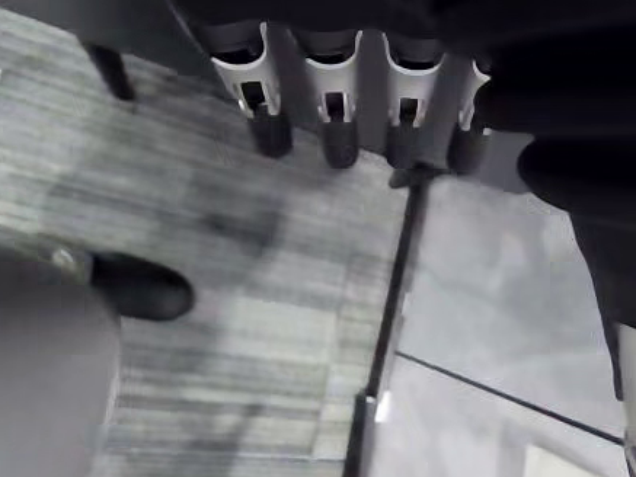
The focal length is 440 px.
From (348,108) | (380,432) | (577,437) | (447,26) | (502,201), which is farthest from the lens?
(380,432)

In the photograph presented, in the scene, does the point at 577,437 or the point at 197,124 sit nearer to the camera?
the point at 577,437

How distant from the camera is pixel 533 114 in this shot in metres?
0.061

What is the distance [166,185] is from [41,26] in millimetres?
225

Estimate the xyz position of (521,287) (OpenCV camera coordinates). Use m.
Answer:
(0.181, 0.043, 0.366)

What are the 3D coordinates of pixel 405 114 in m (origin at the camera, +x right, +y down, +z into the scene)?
(0.029, -0.041, 0.141)

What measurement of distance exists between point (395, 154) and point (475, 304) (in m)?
0.307

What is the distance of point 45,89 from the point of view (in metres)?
0.567

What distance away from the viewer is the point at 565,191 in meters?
0.062

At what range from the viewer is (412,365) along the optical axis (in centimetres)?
51.5

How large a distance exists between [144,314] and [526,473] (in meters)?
0.442

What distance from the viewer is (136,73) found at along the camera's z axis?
0.590 meters

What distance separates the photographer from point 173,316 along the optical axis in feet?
1.848

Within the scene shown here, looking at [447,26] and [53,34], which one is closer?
[447,26]

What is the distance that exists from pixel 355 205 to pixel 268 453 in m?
0.365

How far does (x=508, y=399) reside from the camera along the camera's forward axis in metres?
0.356

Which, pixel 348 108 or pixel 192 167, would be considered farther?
pixel 192 167

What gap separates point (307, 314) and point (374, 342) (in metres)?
0.113

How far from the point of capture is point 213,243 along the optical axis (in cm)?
59.5

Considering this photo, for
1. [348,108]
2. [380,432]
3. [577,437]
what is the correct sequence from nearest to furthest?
1. [348,108]
2. [577,437]
3. [380,432]

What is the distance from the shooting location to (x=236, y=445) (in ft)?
1.934

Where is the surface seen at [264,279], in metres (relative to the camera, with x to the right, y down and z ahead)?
(-0.071, 0.057, 0.603)

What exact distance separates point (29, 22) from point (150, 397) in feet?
1.542
